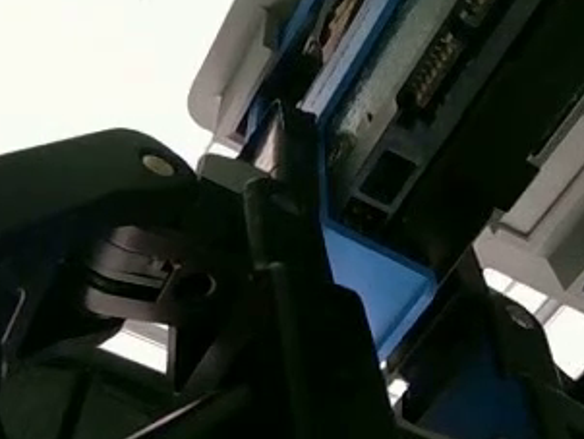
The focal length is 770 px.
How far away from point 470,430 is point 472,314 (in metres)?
0.022

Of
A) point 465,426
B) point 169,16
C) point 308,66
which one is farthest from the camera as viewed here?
point 169,16

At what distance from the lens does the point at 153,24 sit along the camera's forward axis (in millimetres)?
259

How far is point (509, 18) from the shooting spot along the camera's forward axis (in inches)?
4.37

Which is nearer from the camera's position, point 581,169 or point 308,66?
point 308,66

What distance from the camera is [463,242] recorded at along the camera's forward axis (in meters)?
0.121

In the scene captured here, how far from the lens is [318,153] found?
0.453 ft

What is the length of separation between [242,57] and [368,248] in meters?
0.145

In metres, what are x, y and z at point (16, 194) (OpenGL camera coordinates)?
(-0.032, 0.003, -0.089)

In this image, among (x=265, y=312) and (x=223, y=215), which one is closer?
(x=265, y=312)

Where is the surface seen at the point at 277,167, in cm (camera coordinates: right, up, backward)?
(-0.2, 0.9, -12.9)

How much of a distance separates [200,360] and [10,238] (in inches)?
1.25

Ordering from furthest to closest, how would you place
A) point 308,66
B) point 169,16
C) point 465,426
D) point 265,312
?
1. point 169,16
2. point 308,66
3. point 465,426
4. point 265,312

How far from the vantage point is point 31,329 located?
97 millimetres

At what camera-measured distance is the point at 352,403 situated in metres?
0.079

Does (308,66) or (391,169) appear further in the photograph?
(308,66)

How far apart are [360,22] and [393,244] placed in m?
0.050

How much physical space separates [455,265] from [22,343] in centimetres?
7.4

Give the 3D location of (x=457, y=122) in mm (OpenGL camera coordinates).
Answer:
(25, 14, -115)

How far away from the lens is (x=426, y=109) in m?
0.120

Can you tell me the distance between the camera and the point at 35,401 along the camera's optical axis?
4.402 ft

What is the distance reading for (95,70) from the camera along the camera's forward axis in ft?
0.878
